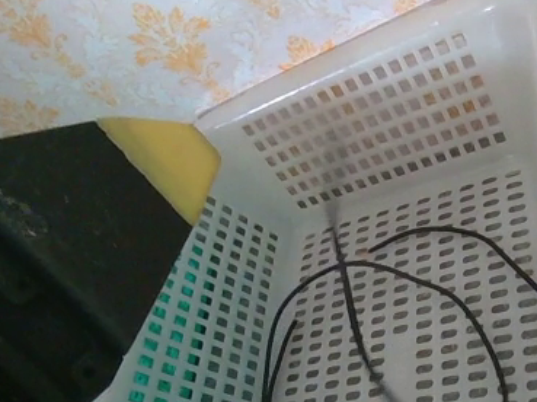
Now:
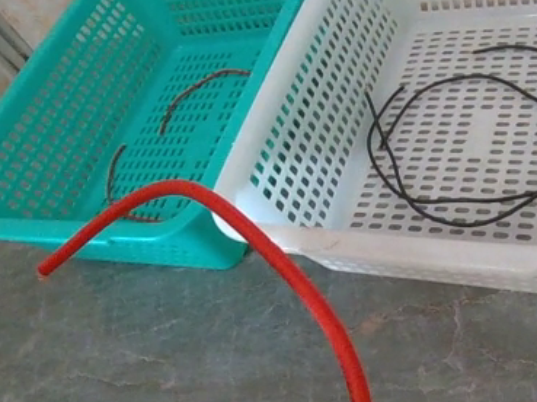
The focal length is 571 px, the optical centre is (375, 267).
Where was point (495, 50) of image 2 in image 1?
[395, 240]
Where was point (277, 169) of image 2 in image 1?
out of view
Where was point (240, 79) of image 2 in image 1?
hidden
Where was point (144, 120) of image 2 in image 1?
out of view
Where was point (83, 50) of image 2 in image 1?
out of view
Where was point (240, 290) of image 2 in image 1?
out of view
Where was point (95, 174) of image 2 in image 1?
out of view
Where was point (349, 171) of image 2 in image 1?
out of view
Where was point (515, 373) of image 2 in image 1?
out of view
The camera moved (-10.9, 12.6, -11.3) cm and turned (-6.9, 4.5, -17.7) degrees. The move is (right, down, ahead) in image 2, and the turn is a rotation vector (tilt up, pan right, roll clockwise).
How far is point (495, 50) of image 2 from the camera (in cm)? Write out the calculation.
In image 1: (395, 240)
Lens distortion: small
With the camera's turn undone = (395, 240) rotated by (6.9, -4.5, 17.7) degrees = (369, 172)
Parallax in x = 369 − 495 = -126 px
Pixels from centre = 369 − 375 = -6 px
Depth = (focal length × move right − pixels from centre × move ahead) / parallax = (571 × (-10.9) − (-6) × (-11.3)) / (-126) = (-6223.9 − 67.8) / (-126) = -6291.7 / (-126) = 49.9 cm
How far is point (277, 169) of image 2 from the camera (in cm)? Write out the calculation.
In image 1: out of view, so can't triangulate
Depth by eye ≈ 39.8 cm
